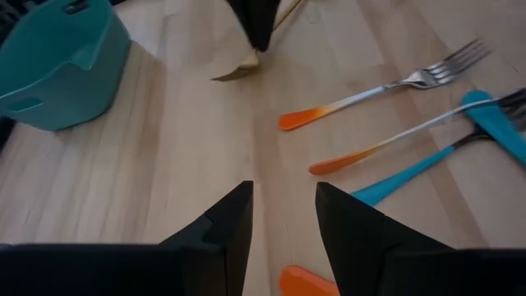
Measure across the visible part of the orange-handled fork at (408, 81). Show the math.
True size ~ 18.4 cm
Opposite edges: (285, 130), (489, 50)
Size in the image = sqrt((489 - 285)**2 + (130 - 50)**2) = 219 px
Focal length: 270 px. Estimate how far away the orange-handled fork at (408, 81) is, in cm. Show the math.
Distance from the camera = focal length * true size / size in the image = 270 * 18.4 / 219 = 22.7 cm
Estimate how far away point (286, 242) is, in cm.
19.7
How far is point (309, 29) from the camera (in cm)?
30.5
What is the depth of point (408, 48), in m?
0.25
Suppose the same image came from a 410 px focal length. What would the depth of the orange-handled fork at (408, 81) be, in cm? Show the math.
Distance from the camera = focal length * true size / size in the image = 410 * 18.4 / 219 = 34.4 cm
